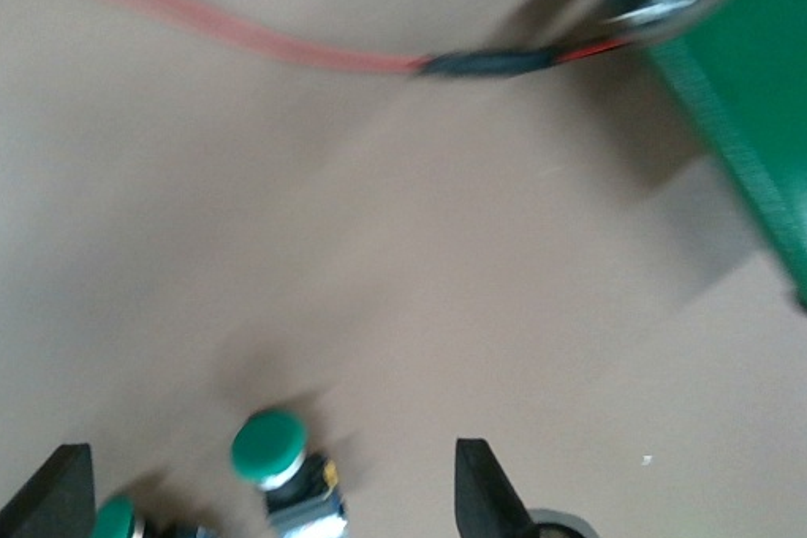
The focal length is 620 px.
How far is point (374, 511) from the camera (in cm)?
35.5
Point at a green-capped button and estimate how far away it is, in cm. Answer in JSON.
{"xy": [271, 442], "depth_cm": 29.9}
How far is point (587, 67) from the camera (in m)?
0.27
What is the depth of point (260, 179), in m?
0.27
